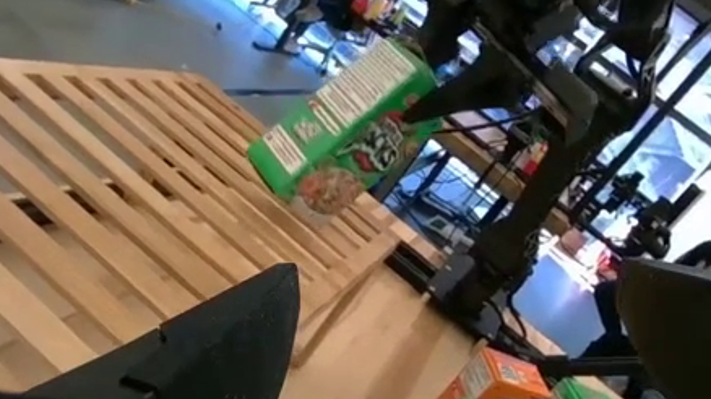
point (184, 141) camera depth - 0.397 m
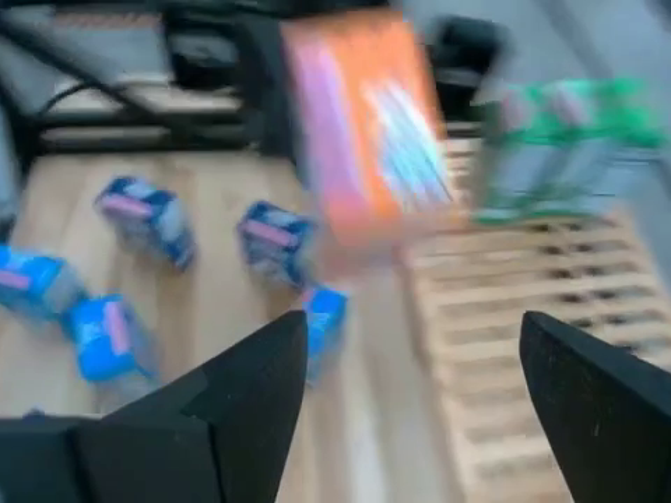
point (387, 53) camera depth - 0.155 m
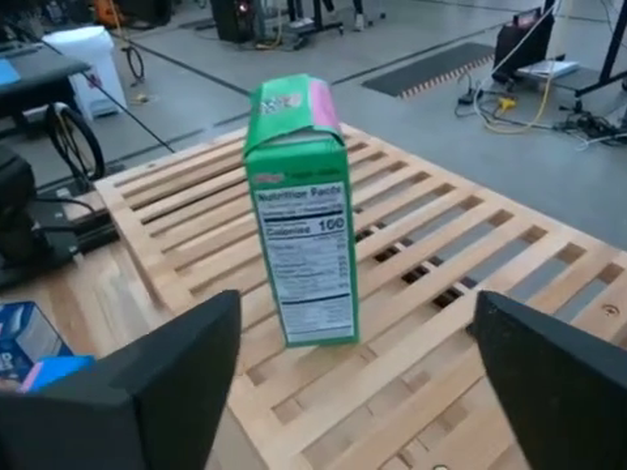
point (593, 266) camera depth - 0.260 m
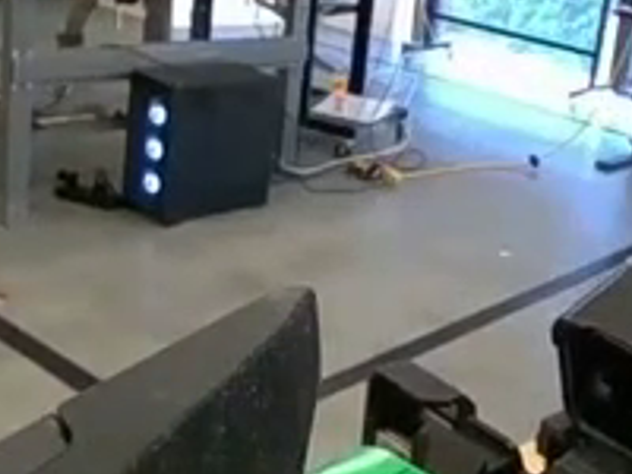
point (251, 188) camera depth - 3.660 m
